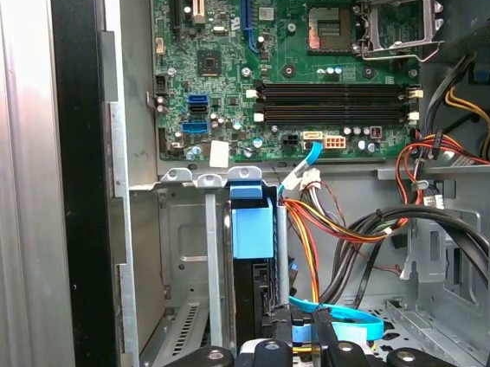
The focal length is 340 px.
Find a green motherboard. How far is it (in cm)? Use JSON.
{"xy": [226, 67], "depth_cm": 30.7}
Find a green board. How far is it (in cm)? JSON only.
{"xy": [275, 9], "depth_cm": 30.8}
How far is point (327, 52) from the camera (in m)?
0.312
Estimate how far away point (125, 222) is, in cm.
16.3
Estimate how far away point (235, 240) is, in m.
0.177
